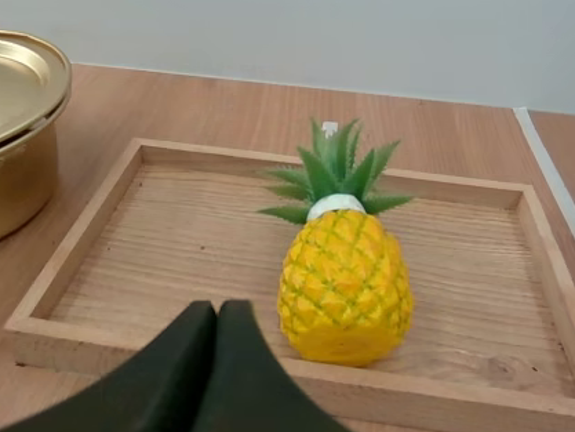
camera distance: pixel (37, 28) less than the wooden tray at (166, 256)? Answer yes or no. No
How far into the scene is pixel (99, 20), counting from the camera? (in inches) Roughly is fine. Approximately 18 in
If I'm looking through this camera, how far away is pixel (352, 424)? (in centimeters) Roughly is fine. Approximately 23 cm
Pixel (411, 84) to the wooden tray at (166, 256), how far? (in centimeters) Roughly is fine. Approximately 28 cm
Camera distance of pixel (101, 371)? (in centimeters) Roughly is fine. Approximately 24 cm
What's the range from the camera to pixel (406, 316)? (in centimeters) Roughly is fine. Approximately 22 cm
